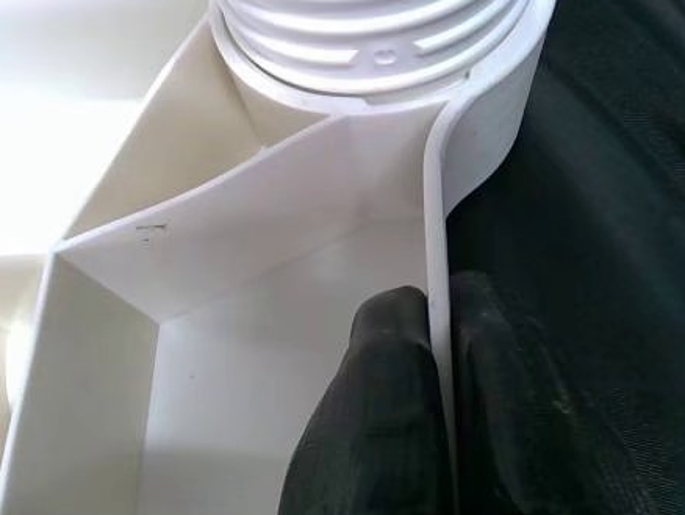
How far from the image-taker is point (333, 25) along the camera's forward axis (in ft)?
0.313

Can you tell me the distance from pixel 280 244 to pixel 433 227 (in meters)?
0.045

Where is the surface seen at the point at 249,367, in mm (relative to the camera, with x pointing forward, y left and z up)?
(145, 21, -25)

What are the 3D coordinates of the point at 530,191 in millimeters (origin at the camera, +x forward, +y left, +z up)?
(126, -38, 13)

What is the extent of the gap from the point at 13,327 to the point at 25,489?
0.228 ft

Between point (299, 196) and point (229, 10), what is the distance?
0.117 feet

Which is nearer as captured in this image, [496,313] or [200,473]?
[496,313]

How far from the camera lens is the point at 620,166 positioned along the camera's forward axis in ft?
0.423

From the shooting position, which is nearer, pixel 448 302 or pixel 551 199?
pixel 448 302

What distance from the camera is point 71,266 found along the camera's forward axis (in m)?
0.125

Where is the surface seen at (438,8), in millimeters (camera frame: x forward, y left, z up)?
(88, -13, 35)

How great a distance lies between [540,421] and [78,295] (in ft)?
0.310

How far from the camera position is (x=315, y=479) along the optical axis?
62 mm

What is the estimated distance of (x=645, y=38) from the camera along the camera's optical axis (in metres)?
0.144

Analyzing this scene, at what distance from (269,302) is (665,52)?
0.107 meters

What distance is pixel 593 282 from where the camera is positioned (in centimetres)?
11.9

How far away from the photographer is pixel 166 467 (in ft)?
0.457

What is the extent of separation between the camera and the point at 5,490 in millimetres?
106

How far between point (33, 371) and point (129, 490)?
3.2cm

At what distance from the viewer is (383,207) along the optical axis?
0.129 m
